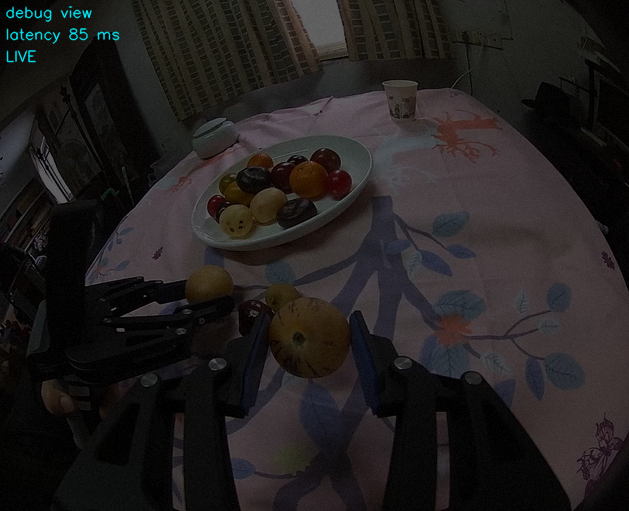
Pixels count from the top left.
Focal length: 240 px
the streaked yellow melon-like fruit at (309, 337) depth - 104 mm.
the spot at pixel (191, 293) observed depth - 193 mm.
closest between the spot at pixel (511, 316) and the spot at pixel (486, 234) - The spot at pixel (511, 316).
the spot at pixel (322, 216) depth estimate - 220 mm.
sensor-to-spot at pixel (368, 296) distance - 188 mm.
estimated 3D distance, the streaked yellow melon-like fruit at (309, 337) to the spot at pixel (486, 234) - 191 mm.
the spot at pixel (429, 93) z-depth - 498 mm.
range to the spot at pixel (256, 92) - 1064 mm.
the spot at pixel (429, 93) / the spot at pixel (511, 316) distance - 643 mm.
